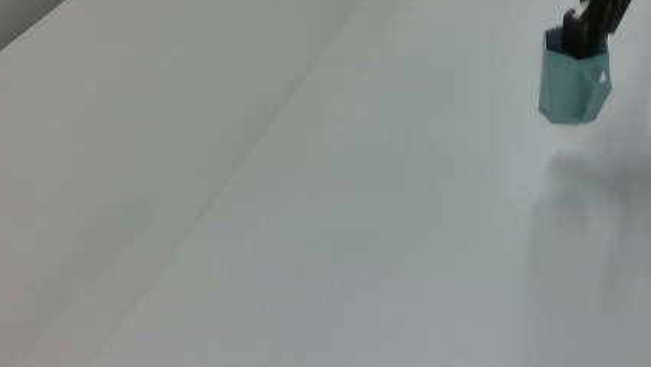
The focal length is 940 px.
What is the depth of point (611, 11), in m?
1.150
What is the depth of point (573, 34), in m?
1.147
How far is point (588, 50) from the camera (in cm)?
116.7
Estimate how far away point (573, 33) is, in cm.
114.4
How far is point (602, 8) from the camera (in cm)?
112.6
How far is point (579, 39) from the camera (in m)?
1.146
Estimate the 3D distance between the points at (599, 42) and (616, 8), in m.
0.049
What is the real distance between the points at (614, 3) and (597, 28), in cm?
3.6
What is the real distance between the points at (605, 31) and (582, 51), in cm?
3.7
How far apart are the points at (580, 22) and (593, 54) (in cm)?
8.3
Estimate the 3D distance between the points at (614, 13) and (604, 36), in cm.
3.3
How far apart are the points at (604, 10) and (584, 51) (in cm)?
6.4
